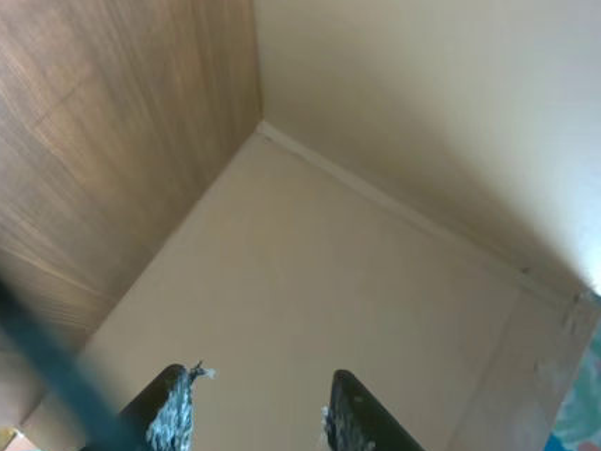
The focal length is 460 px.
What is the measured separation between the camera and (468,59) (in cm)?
58.5

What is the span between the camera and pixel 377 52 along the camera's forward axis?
657mm

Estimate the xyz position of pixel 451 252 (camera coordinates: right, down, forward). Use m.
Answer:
(0.293, 0.054, 0.910)

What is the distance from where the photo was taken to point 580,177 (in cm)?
64.9

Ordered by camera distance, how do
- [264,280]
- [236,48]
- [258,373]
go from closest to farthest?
[236,48]
[258,373]
[264,280]

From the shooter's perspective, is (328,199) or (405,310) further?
(328,199)

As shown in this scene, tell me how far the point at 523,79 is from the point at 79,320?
0.767 m

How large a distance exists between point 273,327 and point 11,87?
23.45 inches

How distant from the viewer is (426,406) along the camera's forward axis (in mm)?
821

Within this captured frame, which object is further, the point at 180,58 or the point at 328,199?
the point at 328,199

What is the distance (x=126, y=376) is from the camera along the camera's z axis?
0.827 m

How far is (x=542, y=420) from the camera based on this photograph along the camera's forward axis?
813mm

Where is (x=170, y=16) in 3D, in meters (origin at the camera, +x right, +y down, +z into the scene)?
(-0.165, -0.264, 0.561)

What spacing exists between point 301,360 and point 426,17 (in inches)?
23.39

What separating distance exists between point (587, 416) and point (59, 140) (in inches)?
105.44

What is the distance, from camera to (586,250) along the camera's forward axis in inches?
30.48

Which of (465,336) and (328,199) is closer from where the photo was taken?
(465,336)

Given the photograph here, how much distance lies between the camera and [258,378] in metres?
0.829

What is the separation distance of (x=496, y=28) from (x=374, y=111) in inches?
10.31

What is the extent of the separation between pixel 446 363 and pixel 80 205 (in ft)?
2.221

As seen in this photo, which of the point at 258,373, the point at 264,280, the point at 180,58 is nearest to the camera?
the point at 180,58

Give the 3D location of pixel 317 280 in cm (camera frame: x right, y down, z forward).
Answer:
(3.1, 10.8, 88.9)

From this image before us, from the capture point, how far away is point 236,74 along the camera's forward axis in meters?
0.792
